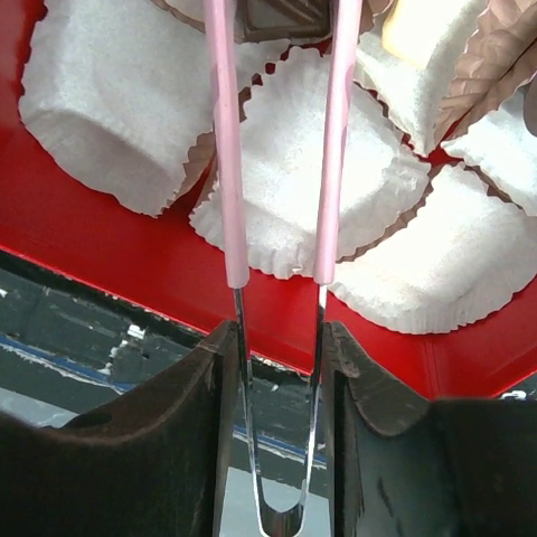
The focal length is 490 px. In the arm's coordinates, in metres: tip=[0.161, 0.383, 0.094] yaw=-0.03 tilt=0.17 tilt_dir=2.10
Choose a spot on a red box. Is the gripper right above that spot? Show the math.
Red box: at (141, 256)
Where the gripper would land: (299, 203)
Gap right in the image ≈ -0.055 m
Gap up in the image ≈ -0.003 m
Image right, in the arm's axes = (cos(yaw), sin(yaw)) = (cos(-0.03), sin(-0.03)) = (1.000, -0.030)
Image up, in the arm's axes = (-sin(yaw), cos(yaw)) = (0.030, 1.000)
Move = gap right · image right + gap up · image up = -0.055 · (1.000, -0.030) + (-0.003) · (0.030, 1.000) = (-0.055, -0.001) m
New position = tip + move = (0.161, 0.383) + (-0.055, -0.001) = (0.106, 0.382) m
Distance to move = √((-0.055)² + (-0.001)²) = 0.055 m
Lined up (within 0.02 m)? 0.055 ≥ 0.02, so no
